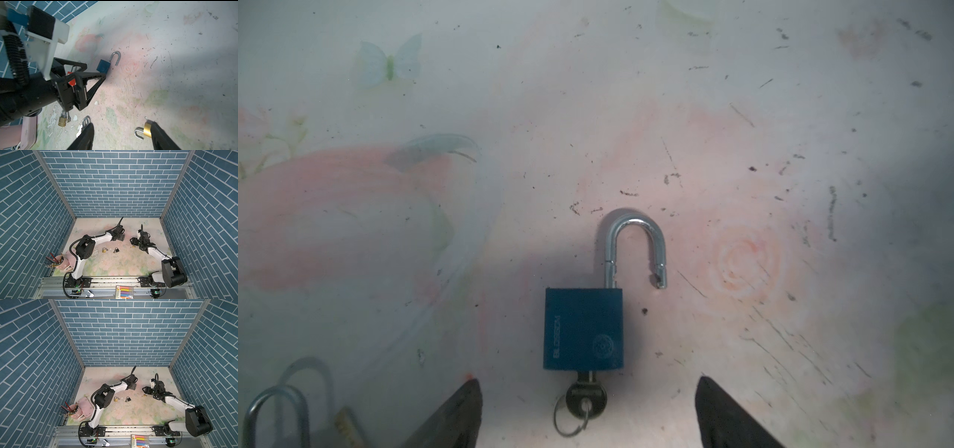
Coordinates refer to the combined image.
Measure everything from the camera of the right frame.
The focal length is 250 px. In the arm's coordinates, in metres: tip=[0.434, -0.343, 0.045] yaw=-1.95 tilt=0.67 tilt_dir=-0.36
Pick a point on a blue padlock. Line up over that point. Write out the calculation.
Blue padlock: at (584, 330)
Spot straight below the gripper: (584, 375)
Gap right in the picture ≈ 0.000 m
Gap up in the picture ≈ 0.018 m
Picture right, in the arm's axes = (cos(yaw), sin(yaw)) = (cos(-1.95), sin(-1.95)) = (-0.370, -0.929)
Picture up, in the arm's axes = (-sin(yaw), cos(yaw)) = (0.929, -0.370)
Move = gap right × picture right + gap up × picture up = 0.000 × (-0.370, -0.929) + 0.018 × (0.929, -0.370) = (0.017, -0.007) m
New position = tip + move = (0.434, -0.343) + (0.017, -0.007) = (0.451, -0.350) m
Distance to move = √(0.017² + (-0.007)²) = 0.018 m
Lined up already (within 0.02 m)? 0.018 < 0.02, so yes
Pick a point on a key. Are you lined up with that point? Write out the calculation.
Key: at (586, 399)
Spot straight below the gripper: (584, 375)
Gap right in the picture ≈ 0.000 m
Gap up in the picture ≈ -0.012 m
Picture right, in the arm's axes = (cos(yaw), sin(yaw)) = (cos(-1.95), sin(-1.95)) = (-0.370, -0.929)
Picture up, in the arm's axes = (-sin(yaw), cos(yaw)) = (0.929, -0.370)
Move = gap right × picture right + gap up × picture up = 0.000 × (-0.370, -0.929) + (-0.012) × (0.929, -0.370) = (-0.011, 0.004) m
New position = tip + move = (0.434, -0.343) + (-0.011, 0.004) = (0.423, -0.339) m
Distance to move = √((-0.011)² + 0.004²) = 0.012 m
Lined up (within 0.02 m)? 0.012 < 0.02, so yes
